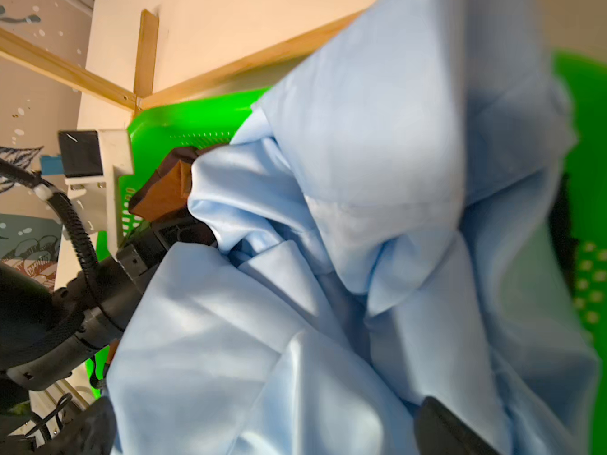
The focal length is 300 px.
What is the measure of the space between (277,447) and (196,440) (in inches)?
1.62

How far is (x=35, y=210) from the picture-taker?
1.894 ft

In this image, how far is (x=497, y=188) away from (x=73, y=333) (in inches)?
9.53

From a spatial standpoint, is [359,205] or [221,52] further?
[221,52]

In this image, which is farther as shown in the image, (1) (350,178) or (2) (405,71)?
(1) (350,178)

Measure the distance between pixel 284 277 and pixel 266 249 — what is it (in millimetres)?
19

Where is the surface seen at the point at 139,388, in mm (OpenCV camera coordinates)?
(-82, 75, 138)

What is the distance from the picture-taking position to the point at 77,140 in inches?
7.45

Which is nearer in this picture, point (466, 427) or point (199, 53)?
point (466, 427)

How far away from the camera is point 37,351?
6.43 inches

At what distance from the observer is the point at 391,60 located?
0.10 metres

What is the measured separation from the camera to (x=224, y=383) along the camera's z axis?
13.7cm

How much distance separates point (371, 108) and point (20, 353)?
0.22 m

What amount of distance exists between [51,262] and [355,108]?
0.77m

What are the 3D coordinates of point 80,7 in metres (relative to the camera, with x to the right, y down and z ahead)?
(-0.490, -0.448, 0.617)

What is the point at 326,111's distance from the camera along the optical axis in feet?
0.41

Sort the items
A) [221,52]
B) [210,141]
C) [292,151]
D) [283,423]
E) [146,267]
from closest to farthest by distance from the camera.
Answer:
[283,423] → [292,151] → [146,267] → [210,141] → [221,52]

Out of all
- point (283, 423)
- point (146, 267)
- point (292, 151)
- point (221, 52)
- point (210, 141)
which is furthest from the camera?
point (221, 52)

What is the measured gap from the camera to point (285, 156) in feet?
0.51

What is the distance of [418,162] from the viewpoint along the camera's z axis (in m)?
0.11

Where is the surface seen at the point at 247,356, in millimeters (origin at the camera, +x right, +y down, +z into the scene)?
(-27, 57, 139)

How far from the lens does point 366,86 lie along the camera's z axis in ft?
0.36

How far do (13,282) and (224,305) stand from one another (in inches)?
5.09
